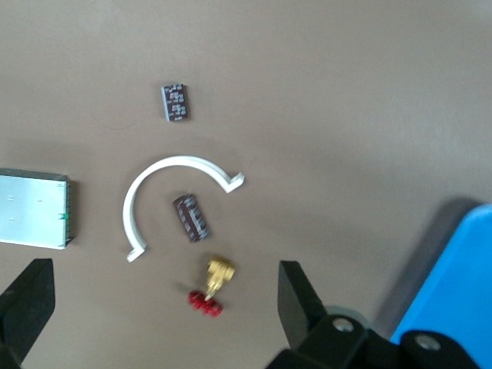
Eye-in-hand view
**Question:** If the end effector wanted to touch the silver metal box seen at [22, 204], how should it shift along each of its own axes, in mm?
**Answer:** Left: 224 mm, then down: 63 mm, then forward: 359 mm.

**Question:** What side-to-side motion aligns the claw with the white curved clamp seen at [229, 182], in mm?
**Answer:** Right: 63 mm.

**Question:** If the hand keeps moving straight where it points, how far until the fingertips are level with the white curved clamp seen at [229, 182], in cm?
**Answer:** About 35.1 cm.

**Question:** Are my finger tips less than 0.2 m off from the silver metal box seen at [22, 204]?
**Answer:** Nope.

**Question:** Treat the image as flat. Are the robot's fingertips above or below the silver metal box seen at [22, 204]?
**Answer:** Below.

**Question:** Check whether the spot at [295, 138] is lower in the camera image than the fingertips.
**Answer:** Nope.

